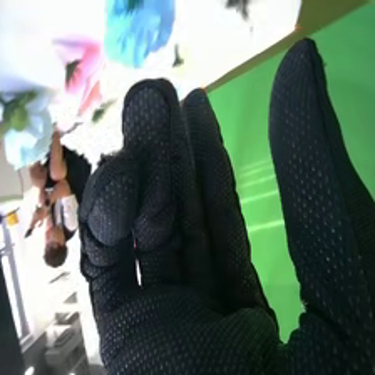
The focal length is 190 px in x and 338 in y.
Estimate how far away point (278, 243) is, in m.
1.172
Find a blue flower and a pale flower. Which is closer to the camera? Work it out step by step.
Blue flower: at (139, 32), depth ≈ 11.0 cm
Pale flower: at (29, 137), depth ≈ 16.6 cm
Compare the depths: 11.0 < 16.6
Closer: blue flower
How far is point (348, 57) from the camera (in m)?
0.976
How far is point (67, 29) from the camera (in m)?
0.135
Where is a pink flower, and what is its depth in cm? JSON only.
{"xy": [77, 71], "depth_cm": 14.4}
